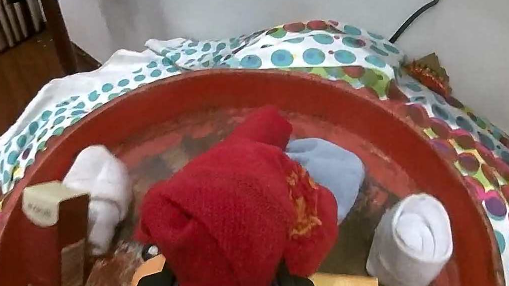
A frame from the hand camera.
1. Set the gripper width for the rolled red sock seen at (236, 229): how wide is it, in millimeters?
46 millimeters
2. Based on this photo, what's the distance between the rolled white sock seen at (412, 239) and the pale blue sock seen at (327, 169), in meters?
0.067 meters
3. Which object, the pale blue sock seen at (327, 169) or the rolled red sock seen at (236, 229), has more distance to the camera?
The pale blue sock
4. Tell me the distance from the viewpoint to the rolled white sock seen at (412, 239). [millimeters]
140 millimeters
